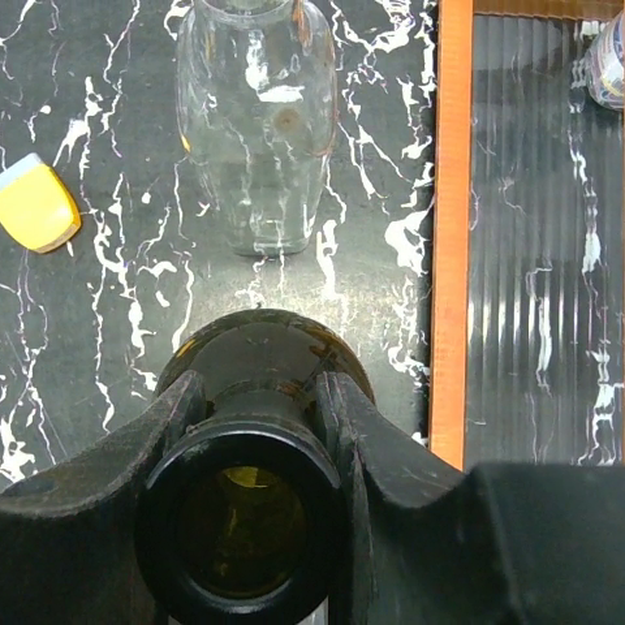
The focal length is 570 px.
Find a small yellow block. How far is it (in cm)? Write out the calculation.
Pixel: (27, 198)
Endpoints: (6, 168), (61, 244)
Apparent span = sqrt((61 - 6)^2 + (244 - 168)^2) = 94 px
True span: about 5.7 cm
Depth = focal length * true span / apparent span = 570 * 5.7 / 94 = 34.6 cm
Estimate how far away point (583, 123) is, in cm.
38.0
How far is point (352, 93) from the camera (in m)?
0.381
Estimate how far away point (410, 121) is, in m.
0.381
